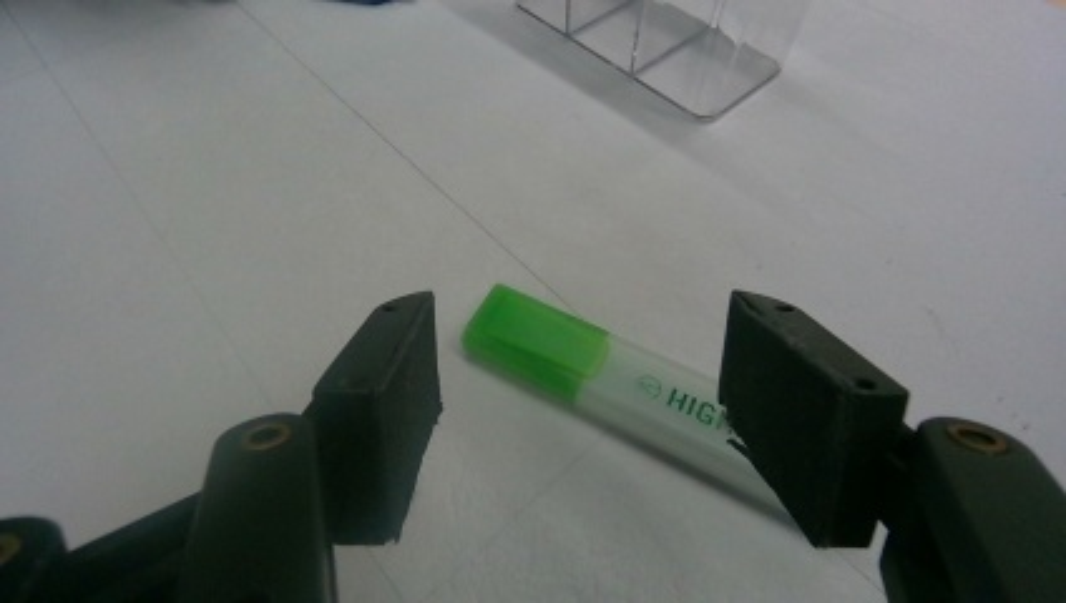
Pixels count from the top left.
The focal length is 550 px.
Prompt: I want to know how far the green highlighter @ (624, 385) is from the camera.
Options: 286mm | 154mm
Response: 154mm

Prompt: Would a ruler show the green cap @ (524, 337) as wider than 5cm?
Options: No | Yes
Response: No

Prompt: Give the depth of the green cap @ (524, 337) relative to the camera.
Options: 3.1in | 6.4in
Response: 6.4in

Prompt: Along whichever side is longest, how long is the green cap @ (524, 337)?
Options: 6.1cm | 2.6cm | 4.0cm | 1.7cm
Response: 4.0cm

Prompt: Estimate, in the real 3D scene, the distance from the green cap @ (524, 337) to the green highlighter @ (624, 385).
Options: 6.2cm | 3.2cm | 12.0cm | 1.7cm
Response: 3.2cm

